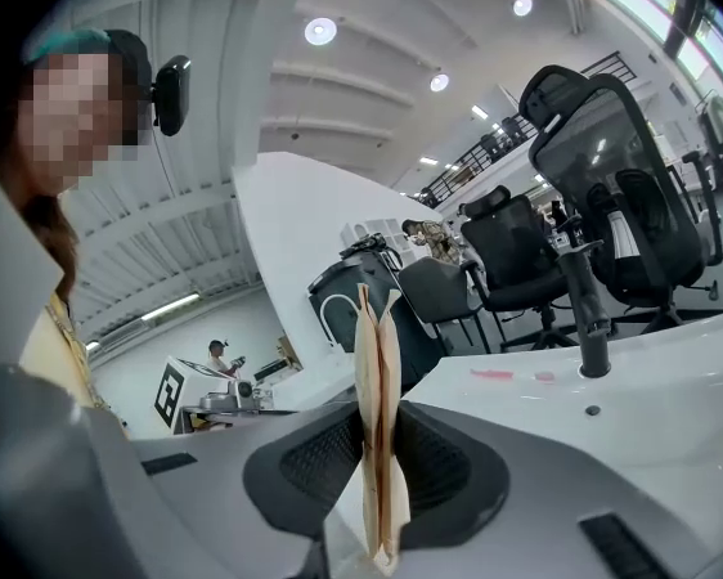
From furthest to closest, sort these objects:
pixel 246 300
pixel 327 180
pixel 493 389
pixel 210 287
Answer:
pixel 246 300 > pixel 210 287 > pixel 327 180 > pixel 493 389

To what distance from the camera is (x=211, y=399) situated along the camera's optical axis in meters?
0.14

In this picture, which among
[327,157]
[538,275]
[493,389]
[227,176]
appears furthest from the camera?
[327,157]

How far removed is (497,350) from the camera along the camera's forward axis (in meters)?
1.07

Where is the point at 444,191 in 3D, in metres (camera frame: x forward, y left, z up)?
(5.493, -2.538, 3.148)

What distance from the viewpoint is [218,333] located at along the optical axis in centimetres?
352.1

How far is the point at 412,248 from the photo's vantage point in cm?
316.8

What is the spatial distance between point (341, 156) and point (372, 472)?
21.010 feet

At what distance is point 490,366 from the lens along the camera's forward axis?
1.053ft

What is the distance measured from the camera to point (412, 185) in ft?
19.80

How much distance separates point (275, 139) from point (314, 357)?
17.630 feet

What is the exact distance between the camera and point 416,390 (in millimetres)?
401

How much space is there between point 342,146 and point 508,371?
6.33 m

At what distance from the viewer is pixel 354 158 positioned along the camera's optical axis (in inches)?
207.86

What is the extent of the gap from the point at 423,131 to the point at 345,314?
608.3 centimetres

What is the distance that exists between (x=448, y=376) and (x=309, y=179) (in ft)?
10.30

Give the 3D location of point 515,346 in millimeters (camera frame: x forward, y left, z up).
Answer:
(993, -984, -355)

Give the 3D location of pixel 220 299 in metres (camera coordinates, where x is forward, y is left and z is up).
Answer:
(3.763, 3.042, -0.158)

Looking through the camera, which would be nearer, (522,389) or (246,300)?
(522,389)

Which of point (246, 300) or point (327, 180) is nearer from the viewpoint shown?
point (327, 180)

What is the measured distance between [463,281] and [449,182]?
5830 millimetres

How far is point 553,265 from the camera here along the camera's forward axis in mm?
841

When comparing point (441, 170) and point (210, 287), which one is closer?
point (210, 287)
